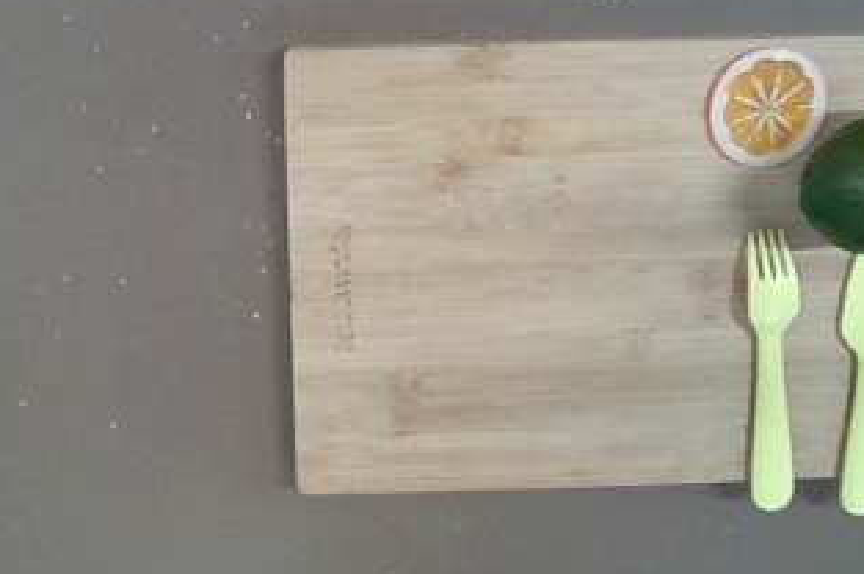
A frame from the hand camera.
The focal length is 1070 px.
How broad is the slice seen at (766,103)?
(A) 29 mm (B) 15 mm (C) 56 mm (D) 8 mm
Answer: (C)
